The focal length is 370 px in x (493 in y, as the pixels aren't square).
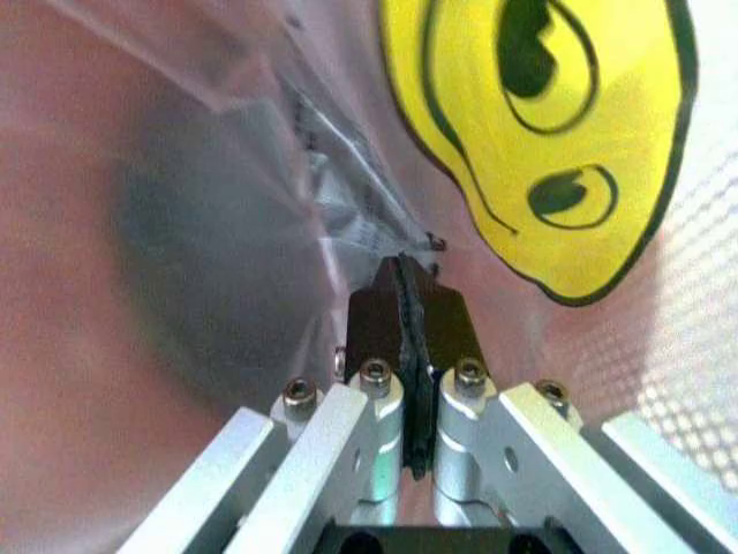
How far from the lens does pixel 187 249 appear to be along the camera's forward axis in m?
0.179

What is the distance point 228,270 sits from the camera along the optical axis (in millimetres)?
188

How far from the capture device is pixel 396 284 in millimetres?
125

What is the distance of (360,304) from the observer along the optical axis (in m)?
0.119

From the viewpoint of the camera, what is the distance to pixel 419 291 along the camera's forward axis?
0.396ft

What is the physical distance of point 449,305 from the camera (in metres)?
0.117

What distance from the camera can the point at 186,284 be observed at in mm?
181
